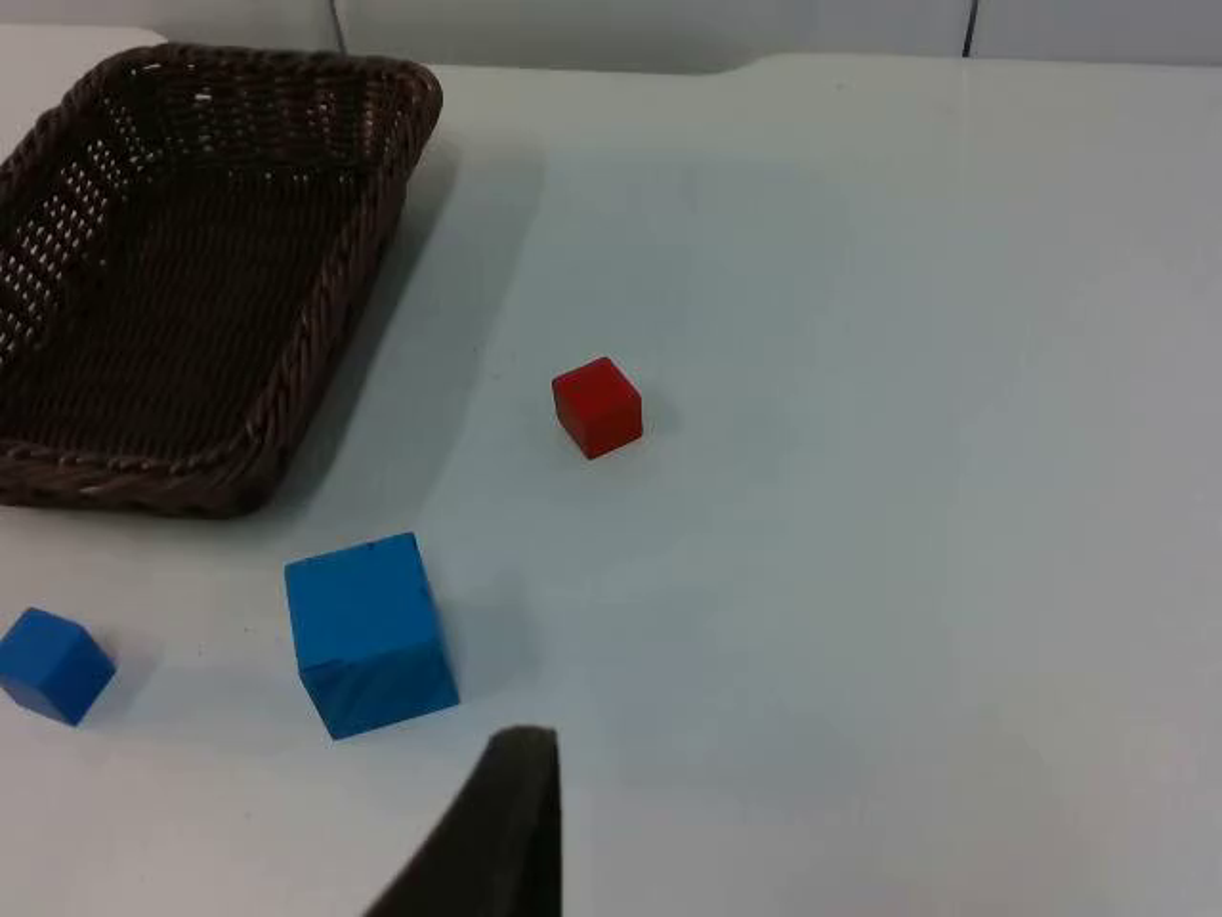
[INFO] the block at [363, 612] - width: 0.05m.
[INFO] foreground pick, the block at [363, 612] vs the basket: The block.
